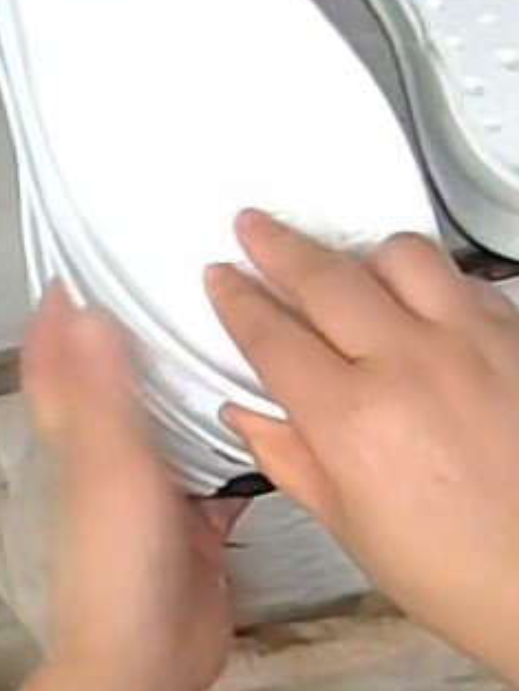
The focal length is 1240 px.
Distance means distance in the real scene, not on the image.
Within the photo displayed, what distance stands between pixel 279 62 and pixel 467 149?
140 millimetres

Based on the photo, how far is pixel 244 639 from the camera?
91.2 cm

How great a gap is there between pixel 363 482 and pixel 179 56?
0.489 feet

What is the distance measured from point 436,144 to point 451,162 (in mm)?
15

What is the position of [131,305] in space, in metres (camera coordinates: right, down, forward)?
(-0.040, -0.013, 0.384)

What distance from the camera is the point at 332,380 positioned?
13.17 inches

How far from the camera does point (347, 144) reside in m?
0.39

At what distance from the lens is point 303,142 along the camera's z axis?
39.4 centimetres

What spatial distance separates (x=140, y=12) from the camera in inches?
15.06

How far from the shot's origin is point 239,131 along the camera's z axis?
392mm

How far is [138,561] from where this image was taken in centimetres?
38.5

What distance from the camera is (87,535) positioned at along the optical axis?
0.39 metres

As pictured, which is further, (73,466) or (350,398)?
(73,466)

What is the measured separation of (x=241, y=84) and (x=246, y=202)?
0.04 metres

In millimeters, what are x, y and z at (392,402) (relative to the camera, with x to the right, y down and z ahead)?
(35, 15, 331)

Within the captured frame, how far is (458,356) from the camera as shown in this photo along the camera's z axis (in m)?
0.34

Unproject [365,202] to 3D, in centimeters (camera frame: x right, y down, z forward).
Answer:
(3.4, -4.6, 39.4)

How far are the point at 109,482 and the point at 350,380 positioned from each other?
0.10 meters

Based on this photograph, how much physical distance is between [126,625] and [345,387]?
10.9 centimetres

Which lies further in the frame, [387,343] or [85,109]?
[85,109]
